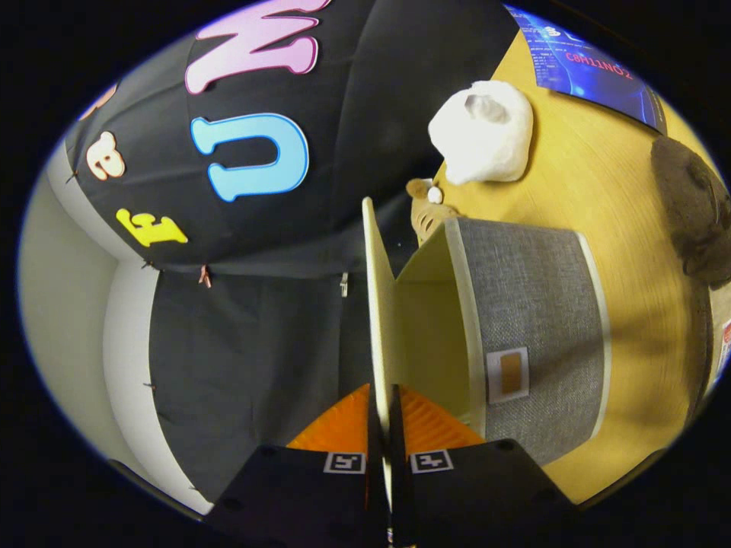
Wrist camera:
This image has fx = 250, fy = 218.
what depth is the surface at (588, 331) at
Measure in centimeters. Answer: About 13.7 cm
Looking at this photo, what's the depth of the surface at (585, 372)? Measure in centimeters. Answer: About 12.2 cm
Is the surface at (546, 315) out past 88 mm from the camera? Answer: Yes
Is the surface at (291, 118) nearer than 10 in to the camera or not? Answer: No
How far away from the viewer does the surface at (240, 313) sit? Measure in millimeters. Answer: About 991 mm
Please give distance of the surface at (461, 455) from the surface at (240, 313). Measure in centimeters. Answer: About 111.1 cm
